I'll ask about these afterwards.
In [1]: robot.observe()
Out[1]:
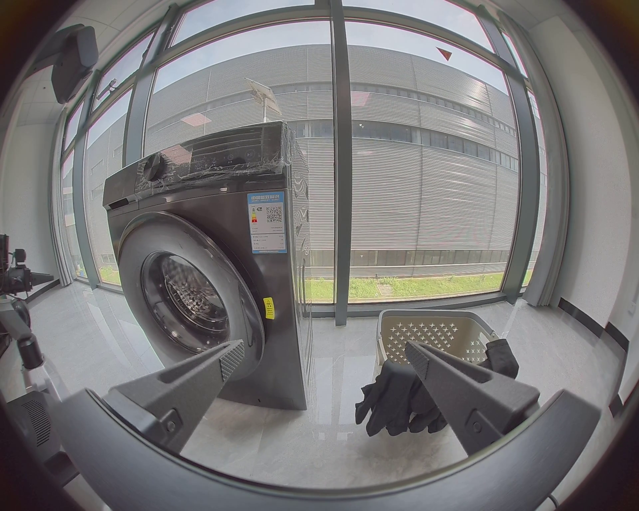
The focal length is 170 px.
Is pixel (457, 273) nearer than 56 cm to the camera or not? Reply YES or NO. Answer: NO.
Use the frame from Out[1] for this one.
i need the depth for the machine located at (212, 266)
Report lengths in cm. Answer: 28.4
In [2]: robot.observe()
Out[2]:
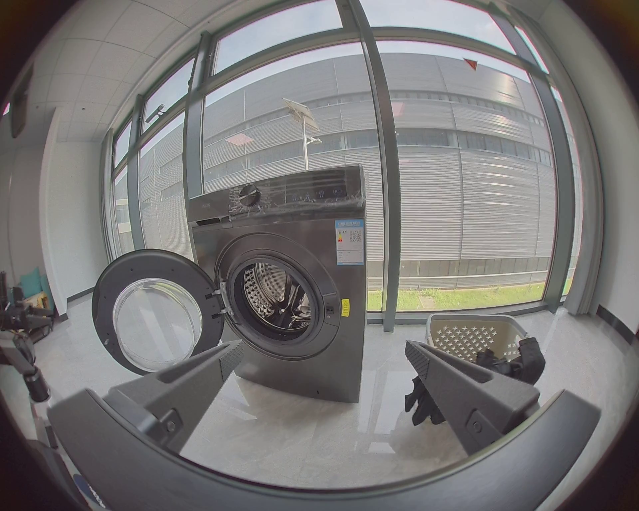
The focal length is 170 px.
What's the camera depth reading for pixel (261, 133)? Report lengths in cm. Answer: 102.8
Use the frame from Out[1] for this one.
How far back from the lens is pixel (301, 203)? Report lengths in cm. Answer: 44.1
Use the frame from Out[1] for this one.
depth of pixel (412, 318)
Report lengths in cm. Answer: 52.6
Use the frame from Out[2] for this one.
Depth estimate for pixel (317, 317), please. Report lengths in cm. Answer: 48.6
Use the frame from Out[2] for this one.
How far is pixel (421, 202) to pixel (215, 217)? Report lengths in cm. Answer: 103.7
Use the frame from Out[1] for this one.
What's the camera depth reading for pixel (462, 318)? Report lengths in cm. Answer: 48.0
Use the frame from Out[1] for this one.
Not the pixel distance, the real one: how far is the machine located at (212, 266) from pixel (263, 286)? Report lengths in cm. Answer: 10.3
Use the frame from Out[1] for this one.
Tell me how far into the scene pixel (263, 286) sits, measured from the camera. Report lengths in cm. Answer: 33.1
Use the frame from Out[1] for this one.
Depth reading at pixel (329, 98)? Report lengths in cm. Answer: 74.3
